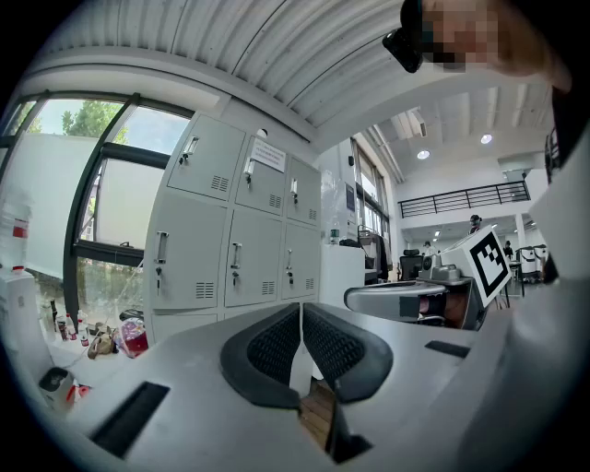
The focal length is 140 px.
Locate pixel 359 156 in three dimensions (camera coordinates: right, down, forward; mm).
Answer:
(1871, -2423, 3719)

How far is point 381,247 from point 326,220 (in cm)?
188.6

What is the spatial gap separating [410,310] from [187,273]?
60.8cm

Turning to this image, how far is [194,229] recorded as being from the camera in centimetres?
45.9

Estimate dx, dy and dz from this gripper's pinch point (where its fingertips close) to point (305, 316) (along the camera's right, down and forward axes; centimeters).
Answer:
(-0.2, 0.9, -1.1)

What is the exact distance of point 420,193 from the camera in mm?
4600

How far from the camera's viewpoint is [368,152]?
164.35 inches

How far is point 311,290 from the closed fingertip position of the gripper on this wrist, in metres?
0.787

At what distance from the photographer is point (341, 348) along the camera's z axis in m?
0.061

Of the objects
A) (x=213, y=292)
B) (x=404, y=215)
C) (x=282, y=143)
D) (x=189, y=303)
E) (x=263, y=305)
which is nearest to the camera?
(x=189, y=303)

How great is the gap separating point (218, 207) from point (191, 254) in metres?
0.217

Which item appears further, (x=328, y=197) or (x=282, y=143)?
(x=282, y=143)

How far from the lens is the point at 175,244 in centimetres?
40.4

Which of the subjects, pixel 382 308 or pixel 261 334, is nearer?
pixel 261 334

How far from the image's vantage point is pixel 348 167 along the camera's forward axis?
2.409 m

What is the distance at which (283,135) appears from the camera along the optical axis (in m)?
1.430

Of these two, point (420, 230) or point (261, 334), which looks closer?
point (261, 334)

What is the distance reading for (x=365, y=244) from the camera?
240.7 centimetres

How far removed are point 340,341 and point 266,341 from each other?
1.56 inches

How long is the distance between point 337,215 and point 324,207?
0.548 ft

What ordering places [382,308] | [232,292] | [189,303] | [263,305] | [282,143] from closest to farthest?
[382,308], [189,303], [232,292], [263,305], [282,143]

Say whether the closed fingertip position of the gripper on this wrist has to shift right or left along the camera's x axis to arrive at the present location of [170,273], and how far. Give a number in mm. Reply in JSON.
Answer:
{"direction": "left", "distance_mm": 454}

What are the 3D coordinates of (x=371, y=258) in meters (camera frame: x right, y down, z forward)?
(1.255, 0.393, 2.211)

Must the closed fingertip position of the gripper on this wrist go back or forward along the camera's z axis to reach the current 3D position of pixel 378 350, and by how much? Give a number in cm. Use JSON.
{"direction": "back", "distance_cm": 6.8}

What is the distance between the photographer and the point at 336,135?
1481 millimetres

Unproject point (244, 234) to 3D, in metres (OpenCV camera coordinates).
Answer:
(-0.237, -0.005, 0.603)

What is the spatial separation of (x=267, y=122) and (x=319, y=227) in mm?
1359
